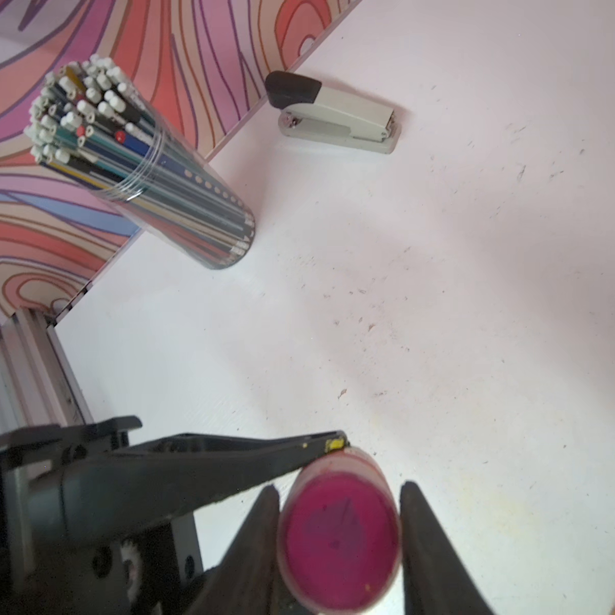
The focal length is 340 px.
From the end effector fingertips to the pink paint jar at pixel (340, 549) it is 1.3 cm.
